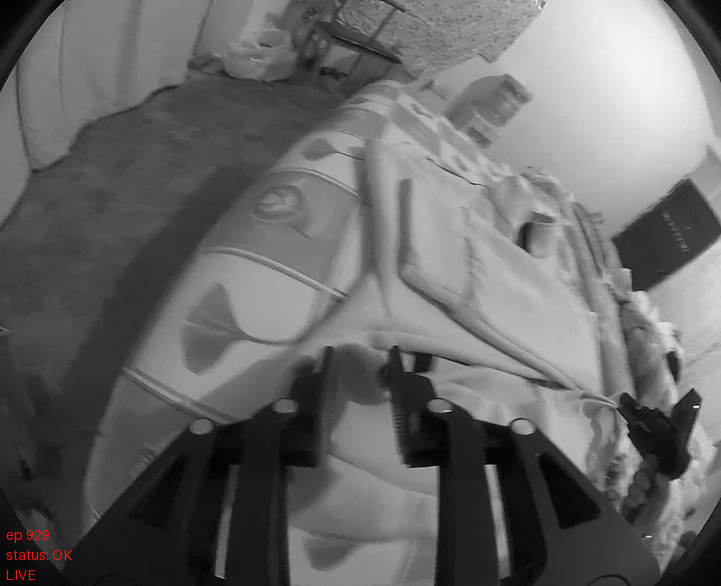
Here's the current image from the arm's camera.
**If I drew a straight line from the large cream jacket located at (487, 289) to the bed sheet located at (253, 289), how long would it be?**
7.4 in.

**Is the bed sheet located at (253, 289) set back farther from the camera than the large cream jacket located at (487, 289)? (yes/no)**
No.

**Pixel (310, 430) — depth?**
2.8 in.

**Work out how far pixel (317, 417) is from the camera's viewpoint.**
2.9 in.

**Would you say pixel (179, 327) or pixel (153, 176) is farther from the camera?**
Pixel (153, 176).

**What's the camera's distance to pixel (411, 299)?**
7.2 in.

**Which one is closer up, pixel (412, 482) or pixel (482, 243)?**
Pixel (412, 482).

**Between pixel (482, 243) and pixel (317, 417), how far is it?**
9.4 in.

